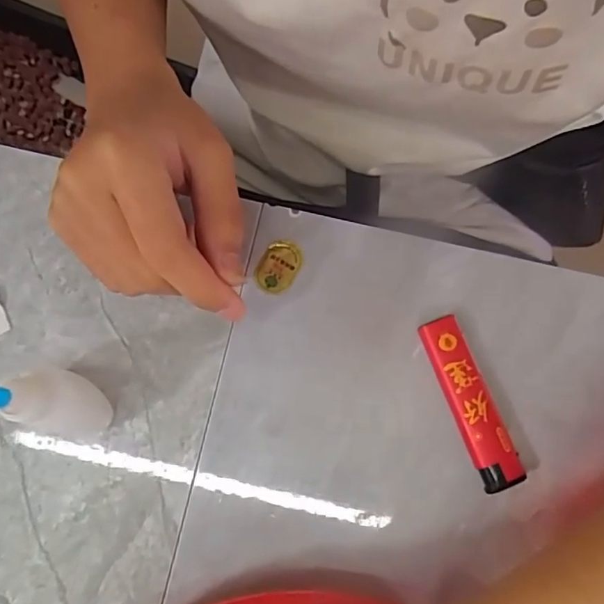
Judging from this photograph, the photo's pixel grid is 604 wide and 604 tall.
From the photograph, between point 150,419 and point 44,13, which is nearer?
point 150,419

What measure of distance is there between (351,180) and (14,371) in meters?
0.240

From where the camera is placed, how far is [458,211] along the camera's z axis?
404 mm

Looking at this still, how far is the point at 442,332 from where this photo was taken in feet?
0.801

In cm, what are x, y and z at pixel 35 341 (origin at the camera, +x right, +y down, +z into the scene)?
(-12.2, 1.8, 24.9)

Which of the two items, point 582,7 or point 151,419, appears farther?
point 151,419

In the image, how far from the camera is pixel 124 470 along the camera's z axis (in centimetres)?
23.9

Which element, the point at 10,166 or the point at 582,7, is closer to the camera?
the point at 582,7

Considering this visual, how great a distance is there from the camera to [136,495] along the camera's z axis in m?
0.237

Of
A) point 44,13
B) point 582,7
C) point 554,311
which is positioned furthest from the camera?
point 44,13

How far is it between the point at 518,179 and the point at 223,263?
0.931ft

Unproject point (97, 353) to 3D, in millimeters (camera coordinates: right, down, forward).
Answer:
(-94, 24, 248)

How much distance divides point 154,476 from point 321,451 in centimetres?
7.4

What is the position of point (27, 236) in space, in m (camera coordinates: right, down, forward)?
(-0.131, -0.031, 0.259)

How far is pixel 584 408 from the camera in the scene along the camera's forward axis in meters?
0.251

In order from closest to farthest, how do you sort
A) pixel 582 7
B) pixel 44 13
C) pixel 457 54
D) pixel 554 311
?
pixel 582 7 < pixel 457 54 < pixel 554 311 < pixel 44 13

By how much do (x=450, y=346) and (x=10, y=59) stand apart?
1224mm

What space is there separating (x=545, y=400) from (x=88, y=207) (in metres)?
0.216

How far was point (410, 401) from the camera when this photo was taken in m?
0.248

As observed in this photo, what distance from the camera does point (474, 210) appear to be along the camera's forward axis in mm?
407

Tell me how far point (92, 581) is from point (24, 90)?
1151 millimetres

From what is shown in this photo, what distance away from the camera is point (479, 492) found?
238 mm

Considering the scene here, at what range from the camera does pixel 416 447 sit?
0.798ft
